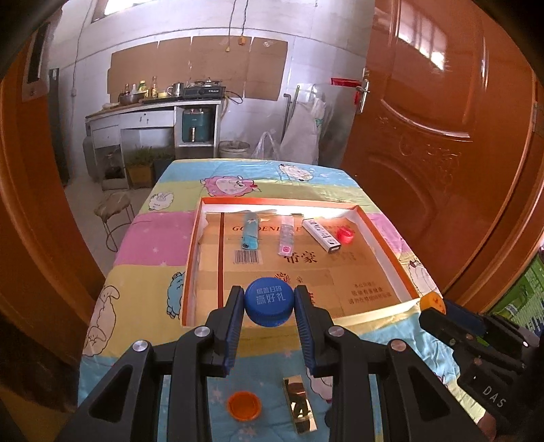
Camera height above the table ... 21 cm.
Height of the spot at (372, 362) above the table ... 15 cm.
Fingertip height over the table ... 10 cm.
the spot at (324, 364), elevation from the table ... 14 cm.
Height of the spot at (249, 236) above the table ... 2 cm.
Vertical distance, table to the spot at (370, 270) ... 0 cm.
